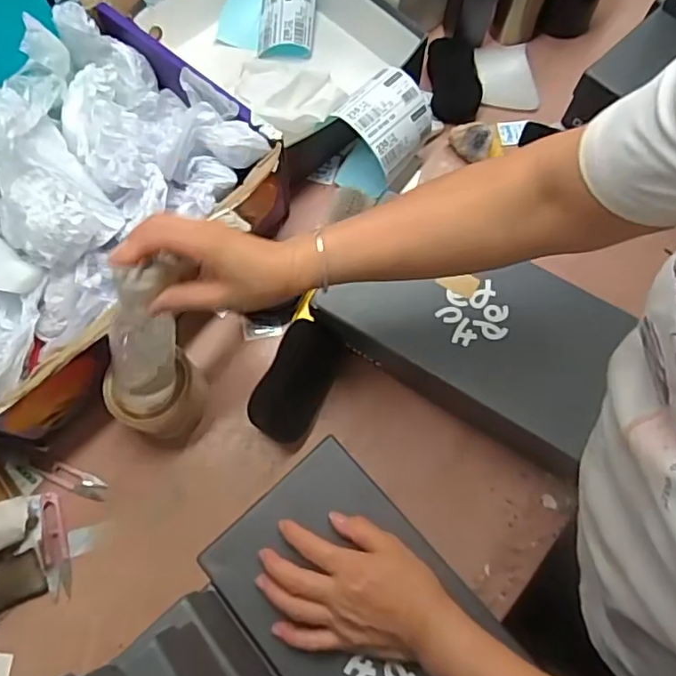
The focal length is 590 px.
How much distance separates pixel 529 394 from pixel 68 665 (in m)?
0.51

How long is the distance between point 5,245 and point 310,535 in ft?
1.37

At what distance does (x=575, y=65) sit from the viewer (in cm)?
77.5

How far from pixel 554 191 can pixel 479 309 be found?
19.6cm

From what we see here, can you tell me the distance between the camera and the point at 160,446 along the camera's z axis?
2.115ft

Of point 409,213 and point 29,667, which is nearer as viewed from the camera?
point 409,213

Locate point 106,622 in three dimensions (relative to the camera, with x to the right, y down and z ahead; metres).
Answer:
(-0.228, 0.274, 0.591)

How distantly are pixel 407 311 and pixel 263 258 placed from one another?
0.19m

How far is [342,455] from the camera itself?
55.6 centimetres

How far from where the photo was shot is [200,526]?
24.73 inches

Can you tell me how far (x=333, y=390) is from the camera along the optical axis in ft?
2.13

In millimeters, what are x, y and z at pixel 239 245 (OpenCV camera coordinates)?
(-77, -73, 444)

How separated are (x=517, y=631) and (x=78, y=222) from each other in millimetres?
567

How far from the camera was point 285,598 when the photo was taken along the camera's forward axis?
49.2cm

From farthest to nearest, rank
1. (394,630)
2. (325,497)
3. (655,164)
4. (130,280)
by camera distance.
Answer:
(325,497) → (394,630) → (130,280) → (655,164)

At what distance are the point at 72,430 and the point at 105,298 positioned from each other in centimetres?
17.1

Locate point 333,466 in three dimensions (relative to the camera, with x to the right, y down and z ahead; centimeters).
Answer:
(-0.6, 11.5, 55.3)

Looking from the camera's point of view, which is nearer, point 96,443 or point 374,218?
point 374,218

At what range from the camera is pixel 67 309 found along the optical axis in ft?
1.89

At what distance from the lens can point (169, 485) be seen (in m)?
0.64

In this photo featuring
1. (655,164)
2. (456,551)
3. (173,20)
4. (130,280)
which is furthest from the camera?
(173,20)

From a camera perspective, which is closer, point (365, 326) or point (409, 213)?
point (409, 213)

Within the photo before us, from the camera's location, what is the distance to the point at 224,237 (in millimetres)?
442
